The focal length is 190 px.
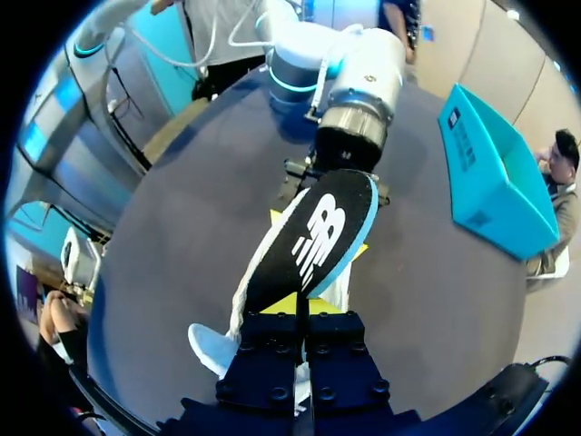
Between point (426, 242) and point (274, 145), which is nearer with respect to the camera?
point (426, 242)

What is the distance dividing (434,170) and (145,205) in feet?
1.969

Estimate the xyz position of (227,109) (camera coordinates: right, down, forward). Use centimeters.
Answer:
(-19.8, -29.6, 40.5)

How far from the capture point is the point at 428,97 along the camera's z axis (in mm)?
460

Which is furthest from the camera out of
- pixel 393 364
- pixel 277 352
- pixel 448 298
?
pixel 448 298

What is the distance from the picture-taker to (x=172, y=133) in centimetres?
154.7

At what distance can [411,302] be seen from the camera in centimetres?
22.3

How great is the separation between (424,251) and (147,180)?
565mm

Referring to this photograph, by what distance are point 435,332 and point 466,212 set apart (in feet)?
0.667

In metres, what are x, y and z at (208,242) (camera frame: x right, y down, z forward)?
(-0.144, 0.030, 0.263)

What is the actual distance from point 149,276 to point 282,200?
10.47 inches

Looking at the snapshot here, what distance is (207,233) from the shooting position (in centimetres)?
26.9

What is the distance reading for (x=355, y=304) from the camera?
227 millimetres

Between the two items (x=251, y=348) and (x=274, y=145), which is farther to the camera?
(x=274, y=145)

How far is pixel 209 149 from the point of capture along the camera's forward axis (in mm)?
343

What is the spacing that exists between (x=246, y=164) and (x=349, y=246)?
0.928 ft

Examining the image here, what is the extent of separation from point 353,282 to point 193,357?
0.843ft

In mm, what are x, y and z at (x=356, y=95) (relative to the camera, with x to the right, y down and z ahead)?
(64, -155, 189)

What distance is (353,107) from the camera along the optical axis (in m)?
0.192

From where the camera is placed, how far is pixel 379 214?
27.8 cm

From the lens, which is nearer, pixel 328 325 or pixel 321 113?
pixel 328 325

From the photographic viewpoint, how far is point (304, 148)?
1.093ft

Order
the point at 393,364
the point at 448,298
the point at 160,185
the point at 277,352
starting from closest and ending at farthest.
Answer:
the point at 277,352
the point at 393,364
the point at 448,298
the point at 160,185
